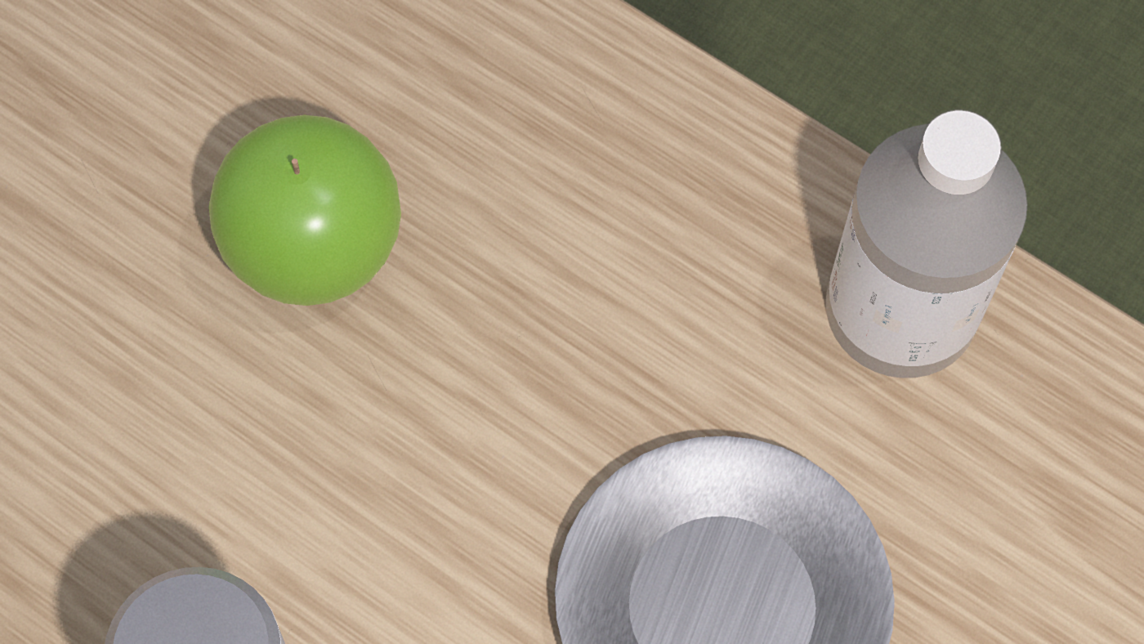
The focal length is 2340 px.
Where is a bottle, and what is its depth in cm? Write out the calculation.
Location: (925, 246)
Edge pixels: (847, 217), (1004, 269)
Apparent size = √((1004 - 847)² + (269 - 217)²) = 165 px
True size ≈ 6.7 cm
Depth = focal length × true size / apparent size = 2340 × 6.7 / 165 = 95.0 cm
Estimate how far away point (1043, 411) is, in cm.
103.9
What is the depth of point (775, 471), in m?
1.01
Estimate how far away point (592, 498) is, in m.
1.00
